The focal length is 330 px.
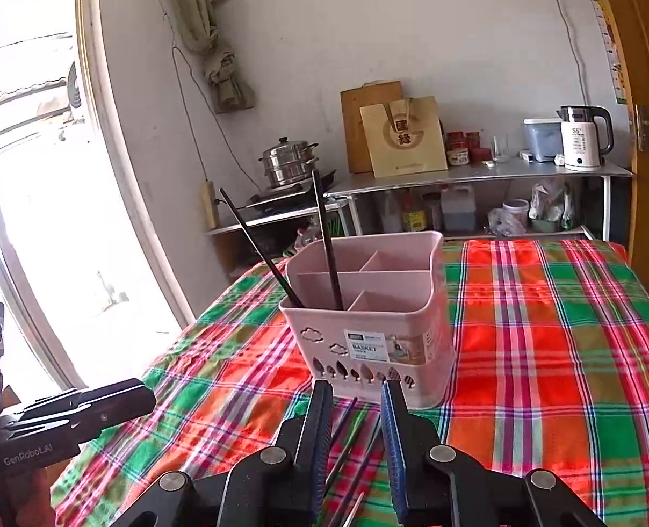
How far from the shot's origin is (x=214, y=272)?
1.609 metres

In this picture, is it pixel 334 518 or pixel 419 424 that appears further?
pixel 334 518

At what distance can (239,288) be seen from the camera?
68.7 centimetres

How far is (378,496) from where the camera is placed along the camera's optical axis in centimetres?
21.0

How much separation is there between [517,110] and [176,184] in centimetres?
161.1

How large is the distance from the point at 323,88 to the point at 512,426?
171.2 cm

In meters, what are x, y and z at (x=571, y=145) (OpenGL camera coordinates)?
(0.840, 0.454, -0.865)

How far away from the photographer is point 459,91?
1.314 metres

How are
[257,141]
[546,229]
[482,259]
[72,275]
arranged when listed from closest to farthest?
[482,259]
[546,229]
[257,141]
[72,275]

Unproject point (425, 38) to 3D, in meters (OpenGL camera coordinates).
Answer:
(0.442, 1.099, -1.259)

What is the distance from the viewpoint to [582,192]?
1.162 m

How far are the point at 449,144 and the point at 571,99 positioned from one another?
0.682 m

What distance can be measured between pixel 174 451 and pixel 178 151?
144.0cm

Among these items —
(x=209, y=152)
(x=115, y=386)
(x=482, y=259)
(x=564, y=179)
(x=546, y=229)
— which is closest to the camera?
(x=115, y=386)

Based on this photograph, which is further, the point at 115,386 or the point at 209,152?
the point at 209,152

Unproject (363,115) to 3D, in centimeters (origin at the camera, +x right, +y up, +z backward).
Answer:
(15.0, 61.8, -127.2)

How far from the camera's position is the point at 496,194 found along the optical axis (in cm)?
141.6

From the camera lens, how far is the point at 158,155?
52.16 inches

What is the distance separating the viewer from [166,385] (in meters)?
0.432

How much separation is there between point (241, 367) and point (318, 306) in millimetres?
160

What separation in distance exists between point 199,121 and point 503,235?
1571 millimetres

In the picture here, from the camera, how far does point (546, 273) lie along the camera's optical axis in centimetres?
42.1
